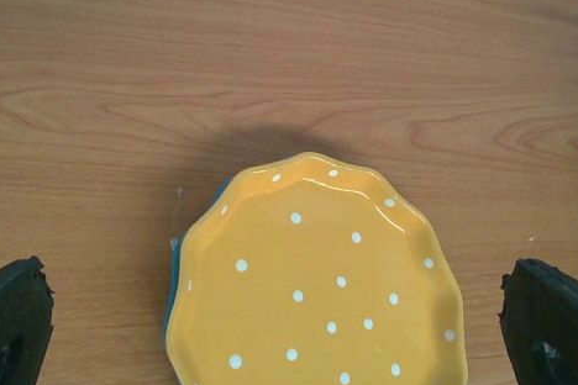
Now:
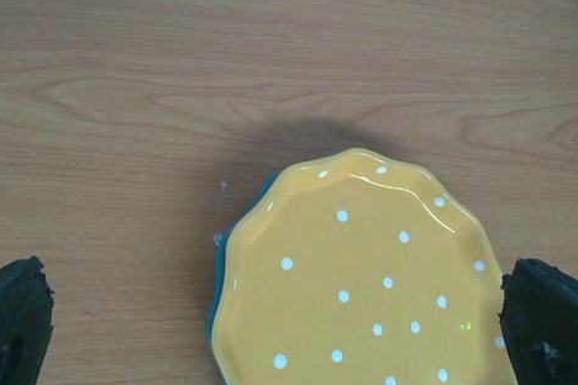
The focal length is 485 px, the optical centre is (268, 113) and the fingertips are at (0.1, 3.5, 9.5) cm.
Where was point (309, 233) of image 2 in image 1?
[263, 236]
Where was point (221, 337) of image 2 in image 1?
[176, 339]
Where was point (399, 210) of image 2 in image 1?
[351, 211]
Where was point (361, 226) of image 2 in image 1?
[314, 227]
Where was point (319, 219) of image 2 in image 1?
[273, 221]
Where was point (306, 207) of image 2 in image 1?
[260, 210]
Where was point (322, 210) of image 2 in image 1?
[276, 213]
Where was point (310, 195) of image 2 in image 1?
[264, 198]
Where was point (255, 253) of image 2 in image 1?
[209, 256]
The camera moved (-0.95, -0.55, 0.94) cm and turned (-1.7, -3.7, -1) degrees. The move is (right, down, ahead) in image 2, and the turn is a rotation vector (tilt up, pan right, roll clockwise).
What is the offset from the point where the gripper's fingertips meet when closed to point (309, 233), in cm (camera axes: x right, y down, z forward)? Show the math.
Match in image 1: (263, 236)
Lens distortion: small
Corrected for the turn = (263, 236) rotated by (1.7, 3.7, 1) degrees = (292, 221)
Disparity in x = 292 - 309 = -17 px
Pixels from centre = 292 - 268 = 24 px
Depth = (focal length * move right - pixels from centre * move ahead) / disparity = (485 * (-0.95) - 24 * 0.94) / (-17) = (-460.75 - 22.56) / (-17) = -483.31 / (-17) = 28.4 cm
Right of the camera = (x - centre x) * depth / focal length = (309 - 268) * 28.4 / 485 = 2.4 cm
Down from the camera = (y - centre y) * depth / focal length = (233 - 113) * 28.4 / 485 = 7.0 cm
From the fingertips = (right, down, depth) - fingertips = (2.4, 7.0, 28.4) - (0.1, 3.5, 9.5) = (2.3, 3.5, 18.9) cm
Between the fingers? no
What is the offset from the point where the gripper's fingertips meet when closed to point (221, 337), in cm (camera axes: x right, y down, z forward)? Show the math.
Match in image 1: (176, 339)
Lens distortion: small
Corrected for the turn = (176, 339) rotated by (1.7, 3.7, 1) degrees = (205, 318)
Disparity in y = 318 - 337 = -19 px
Pixels from centre = 318 - 113 = 205 px
Depth = (focal length * move down - pixels from centre * move ahead) / disparity = (485 * (-0.55) - 205 * 0.94) / (-19) = (-266.75 - 192.7) / (-19) = -459.45 / (-19) = 24.2 cm
Right of the camera = (x - centre x) * depth / focal length = (221 - 268) * 24.2 / 485 = -2.3 cm
Down from the camera = (y - centre y) * depth / focal length = (337 - 113) * 24.2 / 485 = 11.2 cm
From the fingertips = (right, down, depth) - fingertips = (-2.3, 11.2, 24.2) - (0.1, 3.5, 9.5) = (-2.4, 7.7, 14.7) cm
Between the fingers? no
